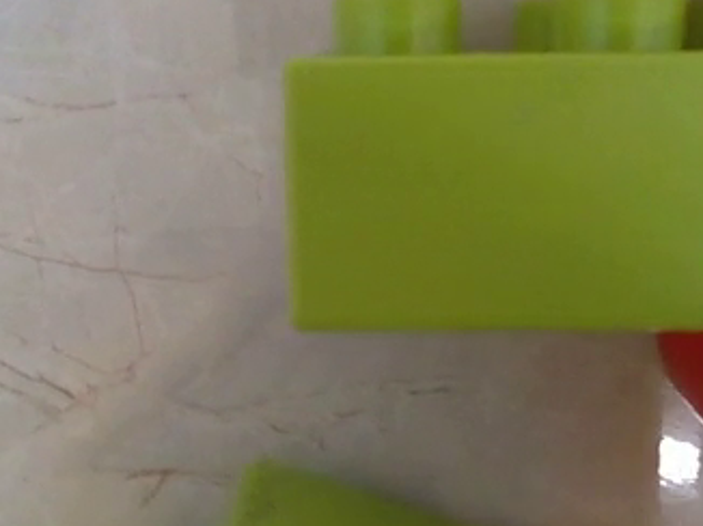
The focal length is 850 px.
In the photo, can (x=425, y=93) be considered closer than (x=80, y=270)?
Yes

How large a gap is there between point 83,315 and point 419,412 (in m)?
0.039

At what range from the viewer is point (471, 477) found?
0.319 ft

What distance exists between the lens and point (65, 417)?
0.096 metres

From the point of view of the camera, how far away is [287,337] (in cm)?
9.3

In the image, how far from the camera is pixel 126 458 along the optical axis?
3.82 inches

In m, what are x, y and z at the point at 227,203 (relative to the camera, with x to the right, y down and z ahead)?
(-0.013, -0.006, 0.090)

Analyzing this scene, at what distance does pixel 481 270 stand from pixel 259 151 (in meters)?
0.036

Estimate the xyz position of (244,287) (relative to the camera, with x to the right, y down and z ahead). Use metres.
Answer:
(-0.012, 0.003, 0.092)

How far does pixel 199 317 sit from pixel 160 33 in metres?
0.030

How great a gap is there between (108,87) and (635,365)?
64 millimetres

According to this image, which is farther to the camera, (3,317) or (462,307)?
(3,317)

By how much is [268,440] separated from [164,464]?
1.3cm

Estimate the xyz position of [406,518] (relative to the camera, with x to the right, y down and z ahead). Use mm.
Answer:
(6, 29, 95)

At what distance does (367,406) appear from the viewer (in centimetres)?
9.5

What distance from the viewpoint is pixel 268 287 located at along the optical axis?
9.2 cm

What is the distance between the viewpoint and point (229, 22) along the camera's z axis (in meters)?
0.085

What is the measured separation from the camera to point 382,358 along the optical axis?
94 mm

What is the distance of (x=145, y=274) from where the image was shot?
0.092m

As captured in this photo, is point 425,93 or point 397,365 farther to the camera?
point 397,365
